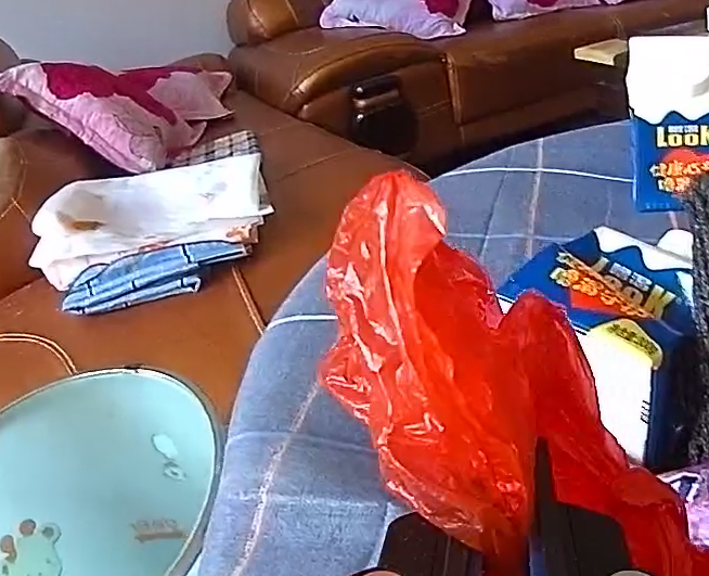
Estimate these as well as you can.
The estimated depth of the point at (323, 561) from the camera is 8.6 inches.
Looking through the camera, the point at (3, 219) is about 42.8 inches away.
From the viewpoint of this photo, the point at (280, 388) is 12.4 inches away.
The z-distance from the camera to the point at (683, 124) is 14.6 inches.
